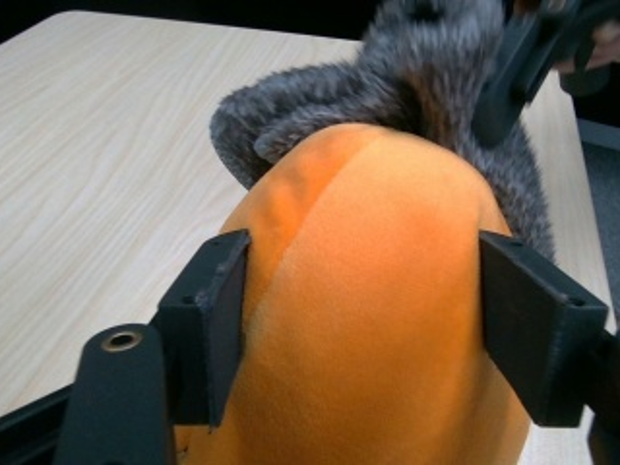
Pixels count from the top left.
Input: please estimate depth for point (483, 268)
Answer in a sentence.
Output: Point (483, 268) sits 8.7 centimetres from the camera.
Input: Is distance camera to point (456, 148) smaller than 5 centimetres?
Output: no
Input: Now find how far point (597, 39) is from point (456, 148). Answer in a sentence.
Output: The vector from point (456, 148) to point (597, 39) has a length of 7.9 centimetres.
